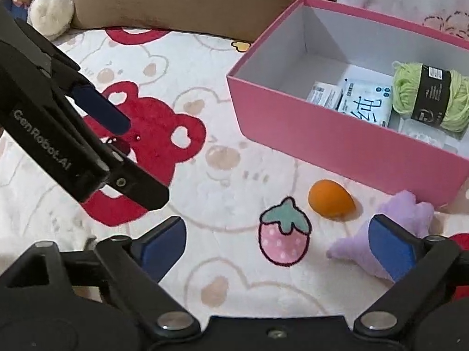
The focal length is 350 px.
A lid slides in horizontally and hides the orange egg-shaped sponge only after hiding the purple plush toy. From which side of the image does it enter: right or left?
A. right
B. left
A
Approaching the purple plush toy to sweep it over to the orange egg-shaped sponge: come at it from the right or left, in camera terms?
A. right
B. left
A
